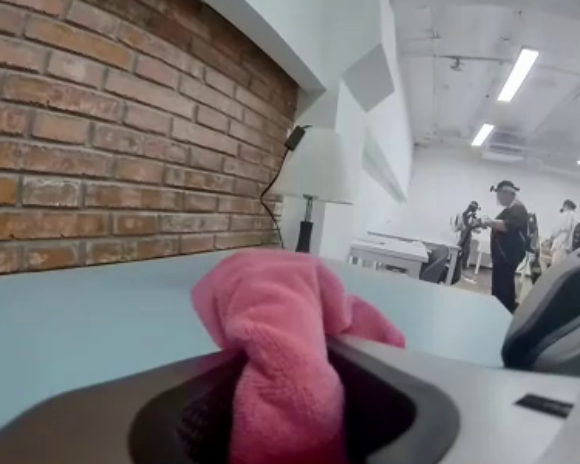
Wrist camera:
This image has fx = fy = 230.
viewer distance to the spot at pixel (489, 211)	3491 mm
dist the pink cloth @ (279, 320) to the spot at pixel (81, 184)	486 mm
depth reading for the pink cloth @ (279, 320)	80 mm
deeper of the spot at pixel (79, 98) and the spot at pixel (164, 186)	the spot at pixel (164, 186)
